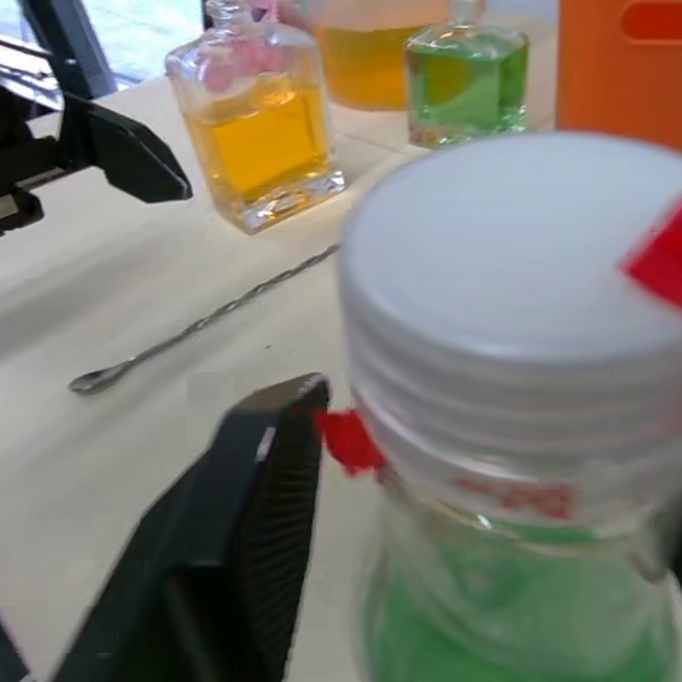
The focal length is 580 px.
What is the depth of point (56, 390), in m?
0.31
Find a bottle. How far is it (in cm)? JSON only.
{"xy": [247, 79], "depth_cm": 37.5}
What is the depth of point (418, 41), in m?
0.45
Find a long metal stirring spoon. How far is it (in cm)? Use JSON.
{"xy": [94, 381], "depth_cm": 30.7}
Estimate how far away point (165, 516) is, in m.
0.06
